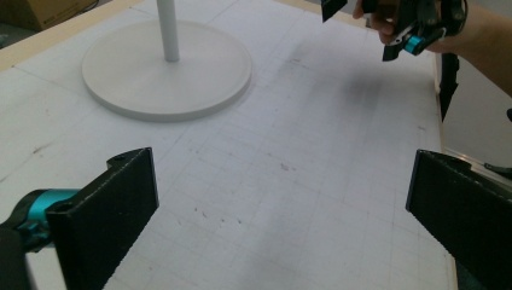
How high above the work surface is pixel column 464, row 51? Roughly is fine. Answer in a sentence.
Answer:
Relative to the work surface, the height of pixel column 464, row 51 is 73 millimeters.
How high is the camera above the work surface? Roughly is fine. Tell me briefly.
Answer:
The lens's height over the work surface is 212 millimeters.
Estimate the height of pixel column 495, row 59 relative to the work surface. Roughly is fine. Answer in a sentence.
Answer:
Measured up from the work surface, pixel column 495, row 59 is at 72 millimeters.
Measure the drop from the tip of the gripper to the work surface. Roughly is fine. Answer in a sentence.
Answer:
The tool tip's height over the work surface is 122 millimeters.
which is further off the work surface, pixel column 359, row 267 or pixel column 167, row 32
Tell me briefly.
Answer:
The one that's higher is pixel column 167, row 32.
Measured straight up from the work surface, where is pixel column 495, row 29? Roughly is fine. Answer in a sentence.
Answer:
Relative to the work surface, the height of pixel column 495, row 29 is 102 millimeters.
